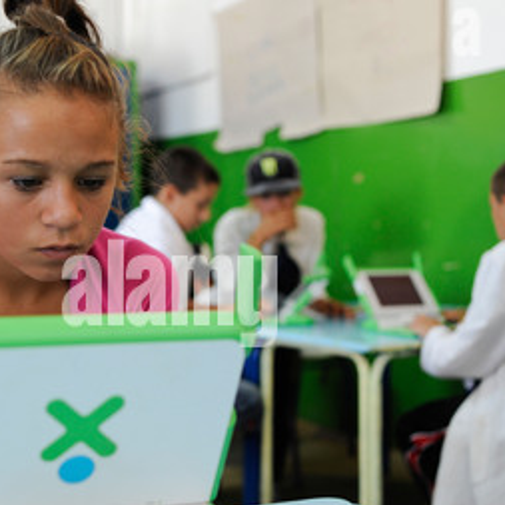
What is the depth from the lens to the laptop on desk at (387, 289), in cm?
275.8
